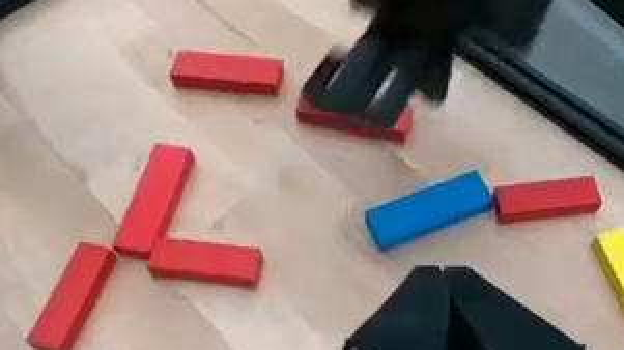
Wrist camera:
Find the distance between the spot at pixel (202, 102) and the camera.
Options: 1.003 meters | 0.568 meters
0.568 meters
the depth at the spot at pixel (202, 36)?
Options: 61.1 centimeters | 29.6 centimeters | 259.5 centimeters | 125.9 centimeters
61.1 centimeters
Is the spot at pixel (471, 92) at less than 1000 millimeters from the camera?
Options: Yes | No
Yes
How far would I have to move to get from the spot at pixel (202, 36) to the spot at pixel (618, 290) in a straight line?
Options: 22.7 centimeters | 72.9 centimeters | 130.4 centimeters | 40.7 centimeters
40.7 centimeters
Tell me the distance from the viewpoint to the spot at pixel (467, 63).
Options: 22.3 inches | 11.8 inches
22.3 inches
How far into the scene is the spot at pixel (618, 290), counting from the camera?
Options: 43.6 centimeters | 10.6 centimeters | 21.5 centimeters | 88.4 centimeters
43.6 centimeters
